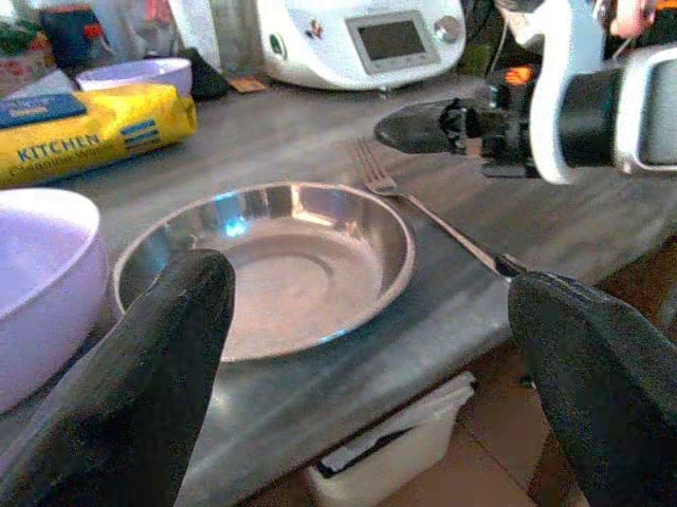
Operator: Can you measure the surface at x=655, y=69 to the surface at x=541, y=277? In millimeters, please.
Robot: 137 millimeters
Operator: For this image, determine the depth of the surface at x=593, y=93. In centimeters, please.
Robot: 18.8 centimeters
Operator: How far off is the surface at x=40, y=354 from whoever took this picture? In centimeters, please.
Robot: 16.0 centimeters
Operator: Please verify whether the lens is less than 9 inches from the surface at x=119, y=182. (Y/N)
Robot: N
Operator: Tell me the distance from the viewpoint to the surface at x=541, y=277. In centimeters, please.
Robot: 9.4 centimeters
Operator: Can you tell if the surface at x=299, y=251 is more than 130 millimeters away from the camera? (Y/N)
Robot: Y
